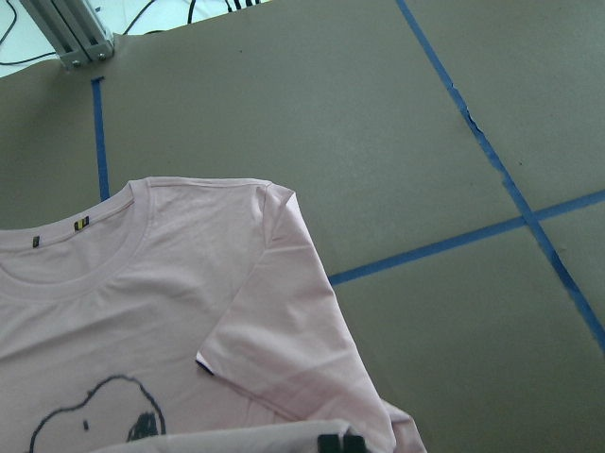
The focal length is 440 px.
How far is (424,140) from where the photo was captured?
1.517 feet

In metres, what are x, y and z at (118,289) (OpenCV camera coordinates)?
(-0.176, 0.061, 0.415)

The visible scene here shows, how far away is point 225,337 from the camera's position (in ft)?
1.262

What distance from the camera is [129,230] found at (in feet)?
1.455

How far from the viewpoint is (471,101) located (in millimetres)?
480

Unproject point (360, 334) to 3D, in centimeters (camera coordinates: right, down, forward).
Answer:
(4.9, 9.4, 37.6)

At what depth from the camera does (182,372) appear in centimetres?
37.4

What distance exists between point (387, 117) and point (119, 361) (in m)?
0.362

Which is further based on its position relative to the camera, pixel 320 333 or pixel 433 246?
pixel 433 246

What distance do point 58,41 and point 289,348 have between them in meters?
0.453

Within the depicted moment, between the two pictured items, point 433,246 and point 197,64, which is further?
point 197,64

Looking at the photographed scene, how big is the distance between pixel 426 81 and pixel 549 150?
0.151m

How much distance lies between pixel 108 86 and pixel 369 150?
336 mm

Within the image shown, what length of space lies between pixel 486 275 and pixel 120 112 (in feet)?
1.446

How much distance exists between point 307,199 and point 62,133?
0.307m

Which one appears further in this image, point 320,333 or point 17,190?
point 17,190

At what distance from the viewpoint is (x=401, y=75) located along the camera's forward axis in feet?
1.663

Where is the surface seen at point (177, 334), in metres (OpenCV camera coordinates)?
(-0.113, 0.098, 0.390)

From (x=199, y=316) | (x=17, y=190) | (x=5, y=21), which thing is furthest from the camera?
(x=5, y=21)

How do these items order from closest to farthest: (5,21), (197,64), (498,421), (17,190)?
1. (498,421)
2. (17,190)
3. (197,64)
4. (5,21)

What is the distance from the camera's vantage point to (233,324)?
1.278 ft

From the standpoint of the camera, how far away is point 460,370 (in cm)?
35.5

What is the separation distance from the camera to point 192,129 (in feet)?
1.636
